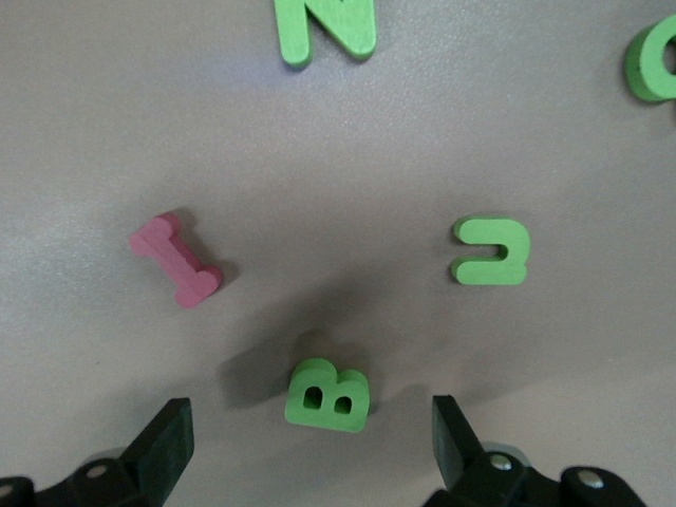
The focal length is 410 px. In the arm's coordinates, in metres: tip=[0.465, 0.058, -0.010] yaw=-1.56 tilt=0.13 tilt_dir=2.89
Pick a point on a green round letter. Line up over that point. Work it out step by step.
Green round letter: at (655, 63)
Going straight down, the gripper lands at: (313, 404)
Offset right in the image ≈ 0.108 m
Offset up in the image ≈ 0.122 m
Image right, in the arm's axes = (cos(yaw), sin(yaw)) = (cos(-1.56), sin(-1.56)) = (0.011, -1.000)
Image up, in the arm's axes = (-sin(yaw), cos(yaw)) = (1.000, 0.011)
Move = offset right × image right + offset up × image up = 0.108 × (0.011, -1.000) + 0.122 × (1.000, 0.011) = (0.123, -0.107) m
Goal = tip + move = (0.465, 0.058) + (0.123, -0.107) = (0.588, -0.049) m
Distance to move = √(0.123² + (-0.107)²) = 0.163 m
Lined up before the move (within 0.02 m)? 0.163 ≥ 0.02, so no
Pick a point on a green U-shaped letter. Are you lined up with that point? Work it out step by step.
Green U-shaped letter: at (513, 251)
Going straight down, the gripper lands at: (313, 404)
Offset right in the image ≈ 0.071 m
Offset up in the image ≈ 0.064 m
Image right, in the arm's axes = (cos(yaw), sin(yaw)) = (cos(-1.56), sin(-1.56)) = (0.011, -1.000)
Image up, in the arm's axes = (-sin(yaw), cos(yaw)) = (1.000, 0.011)
Move = offset right × image right + offset up × image up = 0.071 × (0.011, -1.000) + 0.064 × (1.000, 0.011) = (0.065, -0.070) m
Goal = tip + move = (0.465, 0.058) + (0.065, -0.070) = (0.530, -0.012) m
Distance to move = √(0.065² + (-0.070)²) = 0.096 m
Lined up (within 0.02 m)? 0.096 ≥ 0.02, so no
